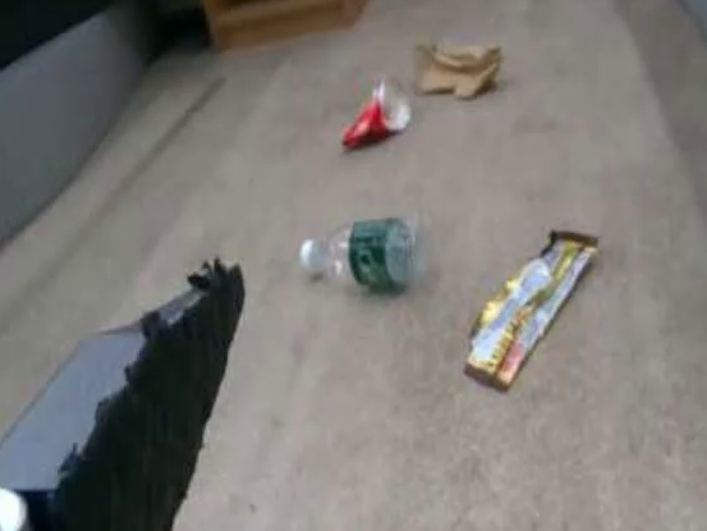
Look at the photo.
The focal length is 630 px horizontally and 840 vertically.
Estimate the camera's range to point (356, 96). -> about 1293 mm
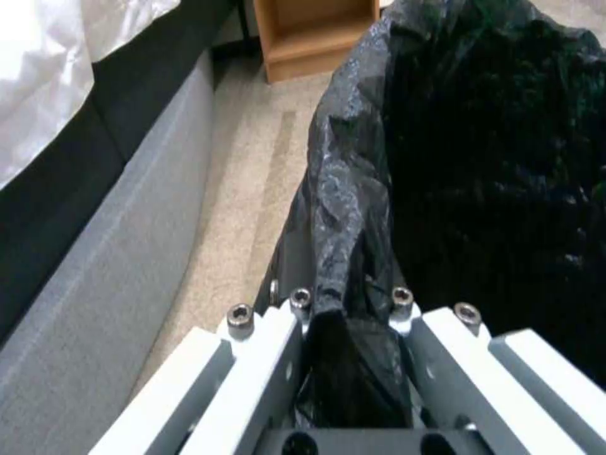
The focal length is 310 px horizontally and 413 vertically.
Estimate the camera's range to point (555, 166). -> about 178 mm
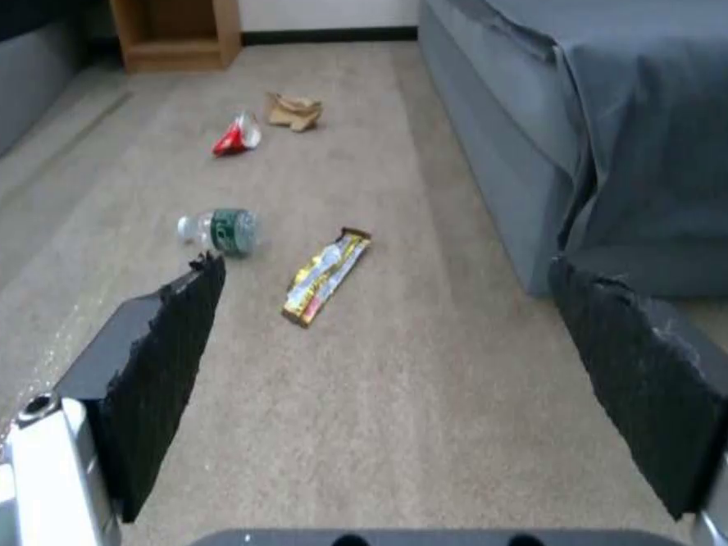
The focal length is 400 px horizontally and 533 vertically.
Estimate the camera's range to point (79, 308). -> about 646 mm
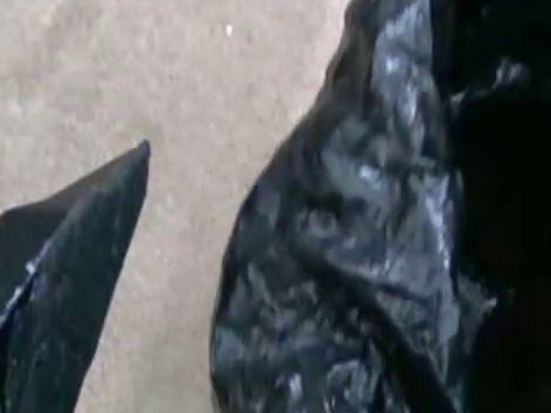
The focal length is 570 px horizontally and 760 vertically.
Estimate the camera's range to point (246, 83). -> about 413 mm
